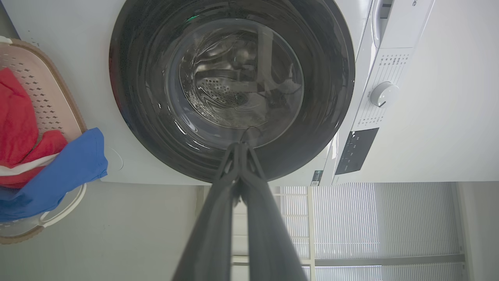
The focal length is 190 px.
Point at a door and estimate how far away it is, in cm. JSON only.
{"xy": [331, 90], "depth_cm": 38.3}
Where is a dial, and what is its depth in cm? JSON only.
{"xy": [384, 94], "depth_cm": 41.3}
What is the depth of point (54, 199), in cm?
34.1
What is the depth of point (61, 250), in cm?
49.5
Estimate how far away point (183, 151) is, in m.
0.479
